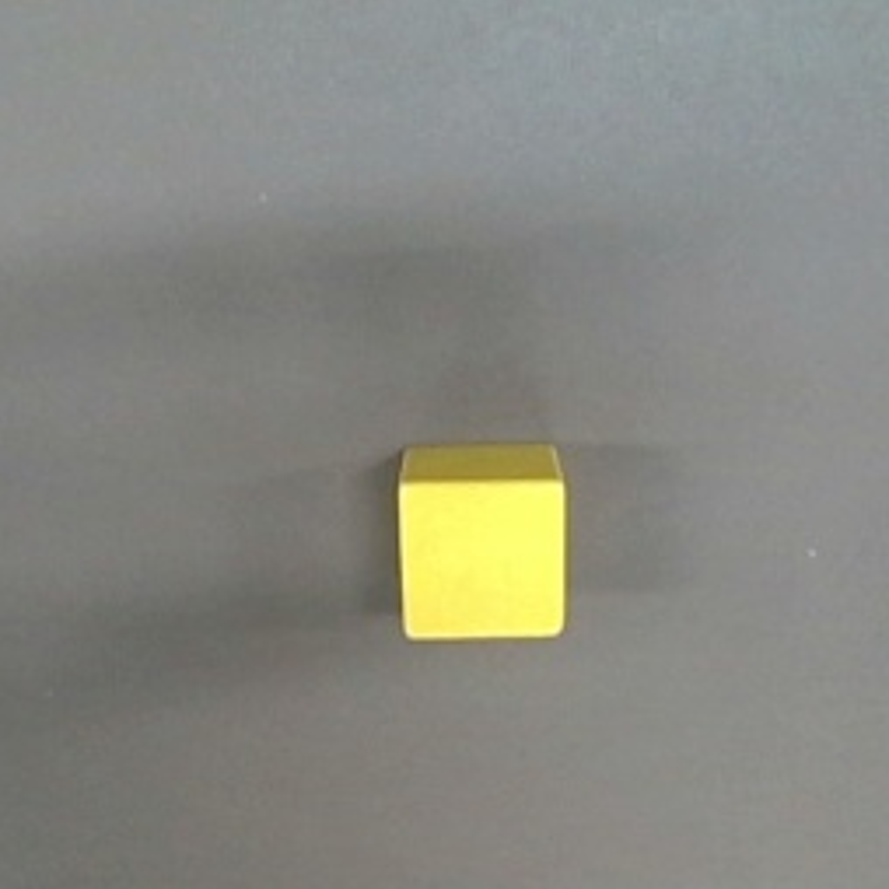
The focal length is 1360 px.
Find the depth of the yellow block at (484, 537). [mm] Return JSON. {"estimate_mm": 408}
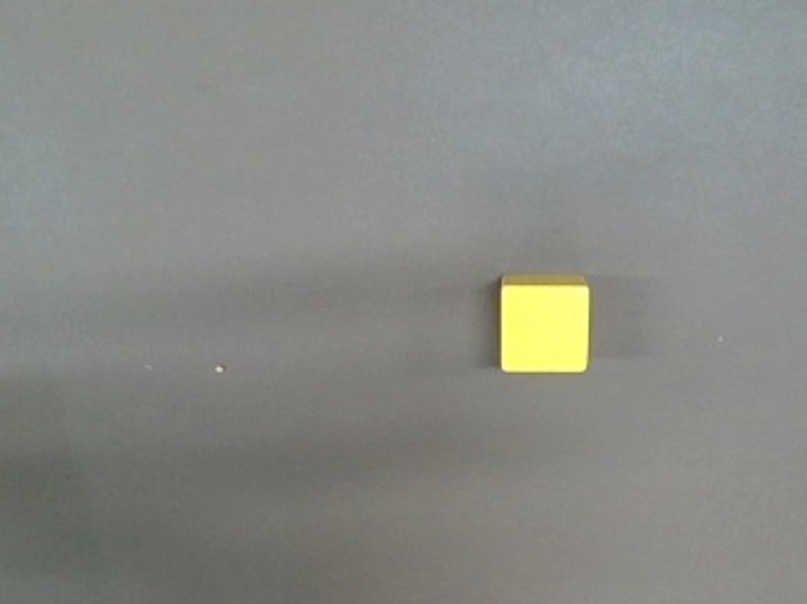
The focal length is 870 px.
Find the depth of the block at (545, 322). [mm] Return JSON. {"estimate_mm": 488}
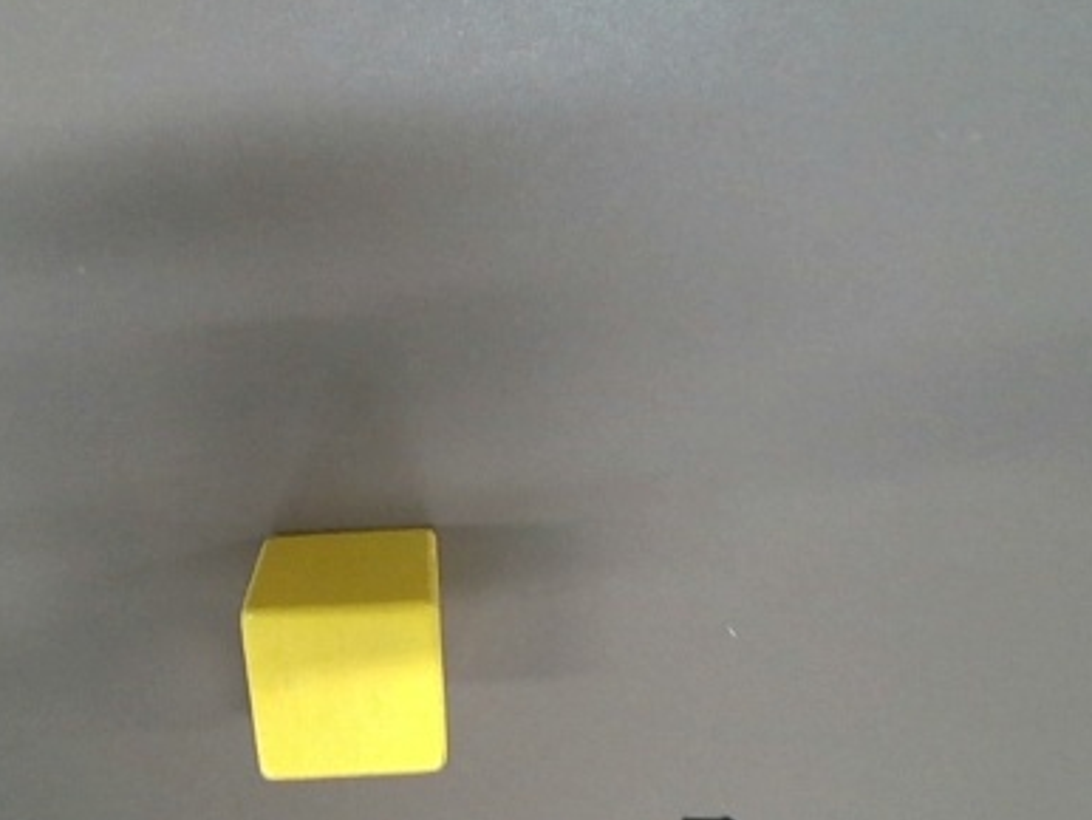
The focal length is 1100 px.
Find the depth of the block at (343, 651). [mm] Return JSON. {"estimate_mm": 278}
